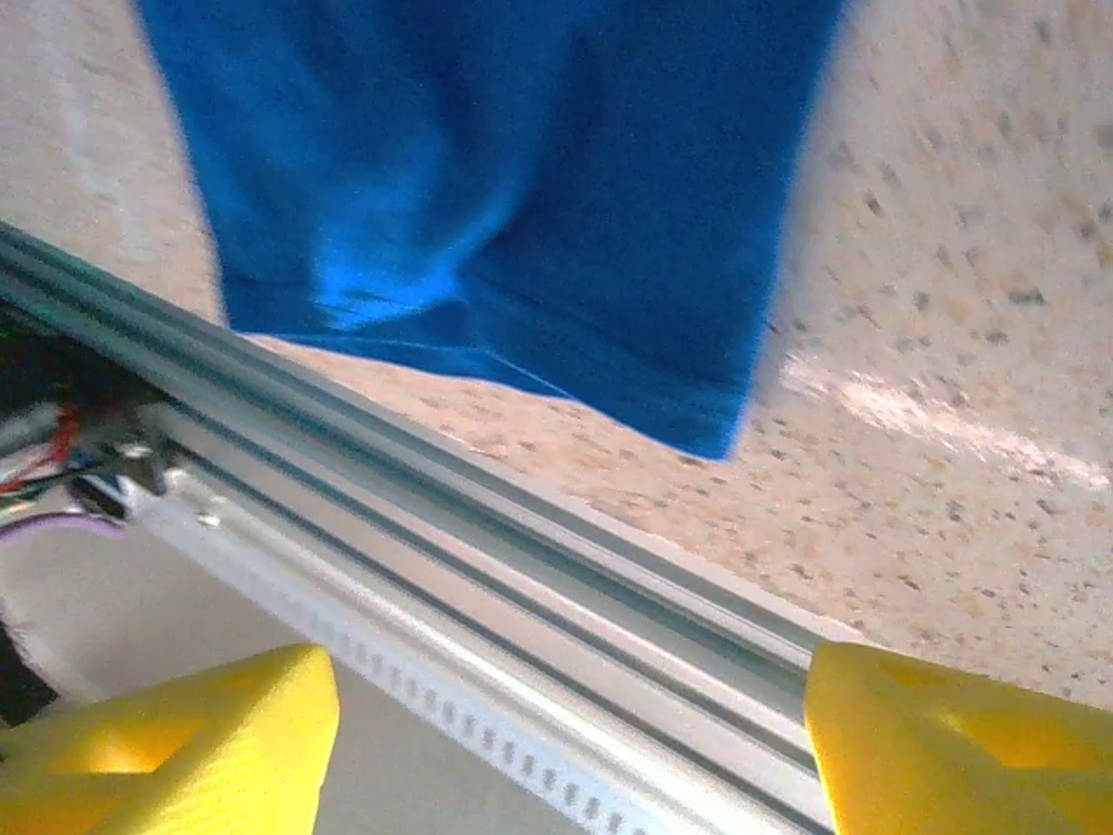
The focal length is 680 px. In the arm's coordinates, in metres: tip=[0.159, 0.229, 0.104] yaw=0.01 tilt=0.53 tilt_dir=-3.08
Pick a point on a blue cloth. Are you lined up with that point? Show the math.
Blue cloth: pixel (527, 195)
Going straight down, the gripper lands at: (744, 437)
Gap right in the picture ≈ -0.057 m
Gap up in the picture ≈ 0.048 m
Picture right, in the arm's axes = (cos(yaw), sin(yaw)) = (cos(0.01), sin(0.01)) = (1.000, 0.010)
Picture up, in the arm's axes = (-sin(yaw), cos(yaw)) = (-0.010, 1.000)
Move = gap right × picture right + gap up × picture up = -0.057 × (1.000, 0.010) + 0.048 × (-0.010, 1.000) = (-0.057, 0.047) m
Target = tip + move = (0.159, 0.229) + (-0.057, 0.047) = (0.102, 0.276) m
Length of the move = √((-0.057)² + 0.047²) = 0.074 m
Lined up (within 0.02 m)? 0.074 ≥ 0.02, so no
